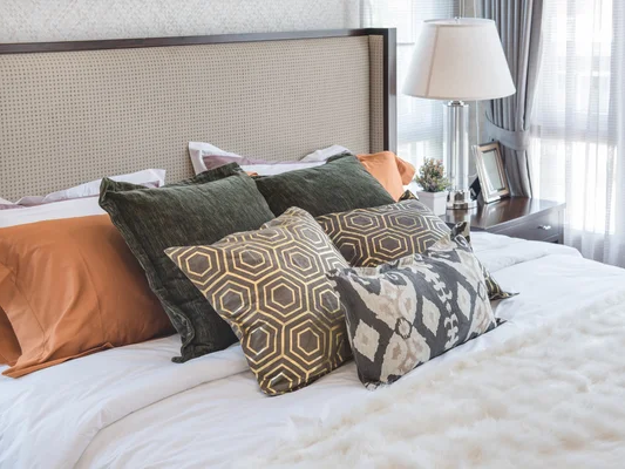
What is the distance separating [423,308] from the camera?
187cm

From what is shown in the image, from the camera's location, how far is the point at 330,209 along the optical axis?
2408mm

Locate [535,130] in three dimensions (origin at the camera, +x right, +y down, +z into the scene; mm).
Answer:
(1049, -489, 3806)

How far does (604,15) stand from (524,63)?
392 mm

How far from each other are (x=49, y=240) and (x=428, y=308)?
941mm

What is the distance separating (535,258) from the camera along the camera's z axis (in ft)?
8.93

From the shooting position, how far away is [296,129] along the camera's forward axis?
121 inches

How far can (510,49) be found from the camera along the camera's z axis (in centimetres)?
371

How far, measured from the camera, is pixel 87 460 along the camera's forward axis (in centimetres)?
162

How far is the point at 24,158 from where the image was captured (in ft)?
7.75

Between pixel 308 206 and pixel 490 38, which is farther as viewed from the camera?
pixel 490 38

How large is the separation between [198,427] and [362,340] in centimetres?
41

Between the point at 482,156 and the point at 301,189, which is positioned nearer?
the point at 301,189

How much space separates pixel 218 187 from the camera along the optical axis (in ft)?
7.27

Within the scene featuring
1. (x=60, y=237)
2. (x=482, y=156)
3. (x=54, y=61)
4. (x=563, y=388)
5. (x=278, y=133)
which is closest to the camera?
(x=563, y=388)

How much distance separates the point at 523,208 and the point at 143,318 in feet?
6.57

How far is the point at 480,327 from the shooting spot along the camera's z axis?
2.03 m

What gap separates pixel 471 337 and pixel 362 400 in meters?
0.48

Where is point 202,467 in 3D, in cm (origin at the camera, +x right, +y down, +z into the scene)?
(-20, 42, 148)

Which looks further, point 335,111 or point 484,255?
point 335,111

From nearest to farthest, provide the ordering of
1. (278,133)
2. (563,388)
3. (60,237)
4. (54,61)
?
(563,388) → (60,237) → (54,61) → (278,133)

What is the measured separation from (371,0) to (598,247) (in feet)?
4.97

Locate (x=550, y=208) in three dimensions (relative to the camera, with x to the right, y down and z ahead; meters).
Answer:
(1.03, -0.11, 3.50)
